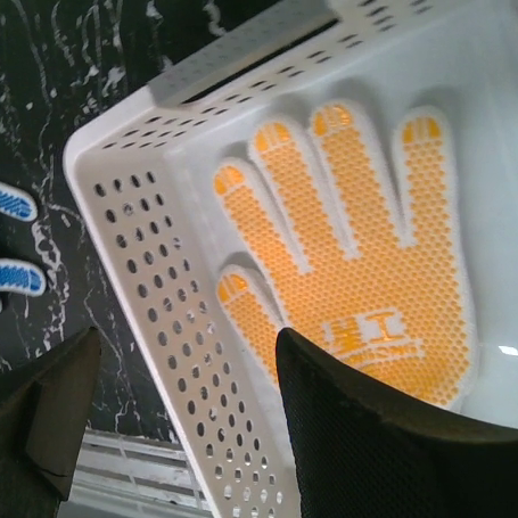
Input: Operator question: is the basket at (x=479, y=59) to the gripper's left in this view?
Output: No
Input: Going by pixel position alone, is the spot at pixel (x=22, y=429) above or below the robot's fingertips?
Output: Below
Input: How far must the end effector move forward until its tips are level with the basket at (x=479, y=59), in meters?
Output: 0.126 meters
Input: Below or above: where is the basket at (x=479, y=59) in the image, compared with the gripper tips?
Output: Above
